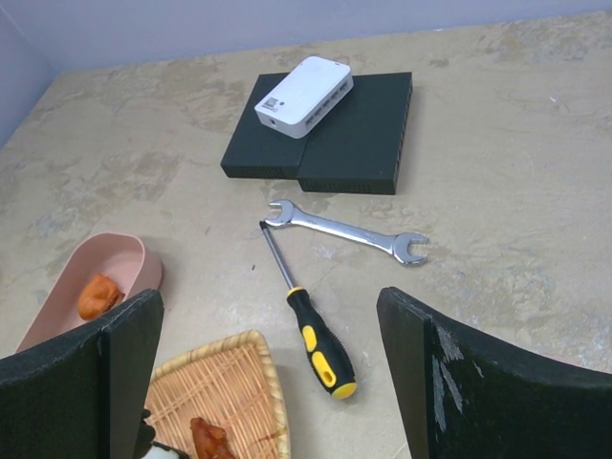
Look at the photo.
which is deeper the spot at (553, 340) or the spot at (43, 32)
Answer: the spot at (43, 32)
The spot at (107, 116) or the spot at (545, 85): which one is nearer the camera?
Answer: the spot at (545, 85)
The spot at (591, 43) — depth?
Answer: about 0.474m
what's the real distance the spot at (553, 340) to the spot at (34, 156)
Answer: about 0.728m
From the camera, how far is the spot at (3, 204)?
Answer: about 0.591m
